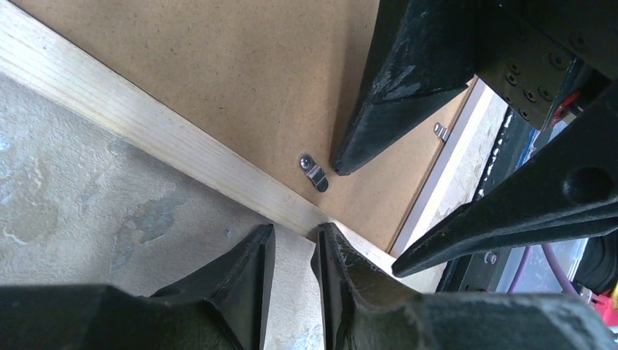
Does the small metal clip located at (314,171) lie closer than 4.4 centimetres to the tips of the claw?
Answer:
Yes
